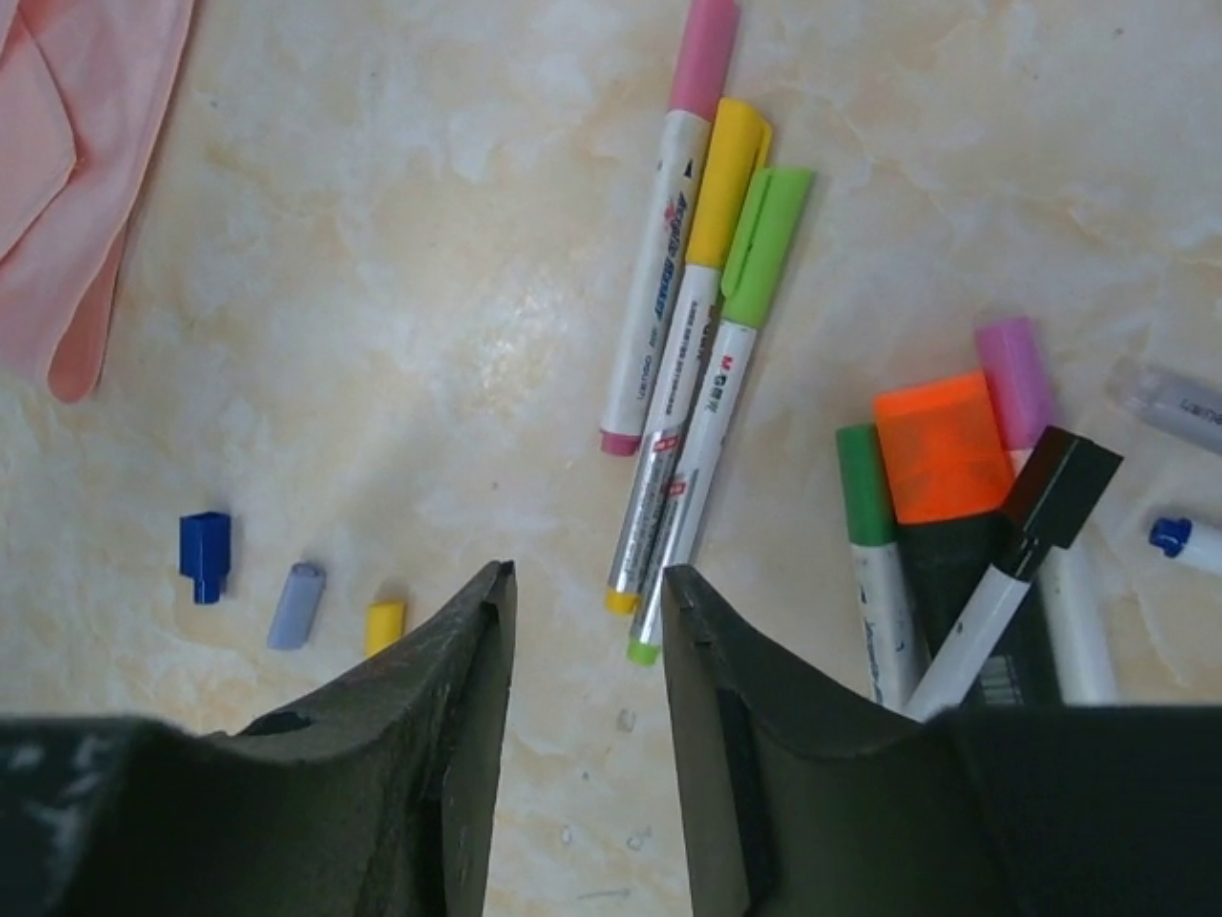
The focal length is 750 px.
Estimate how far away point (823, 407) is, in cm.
19.9
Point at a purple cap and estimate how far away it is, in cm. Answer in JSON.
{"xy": [1007, 348], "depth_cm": 17.3}
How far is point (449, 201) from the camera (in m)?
0.23
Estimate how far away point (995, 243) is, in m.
0.18
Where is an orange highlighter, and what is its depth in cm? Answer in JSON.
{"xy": [944, 457], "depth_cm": 17.5}
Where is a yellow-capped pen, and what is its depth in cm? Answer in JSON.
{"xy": [739, 144], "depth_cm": 18.9}
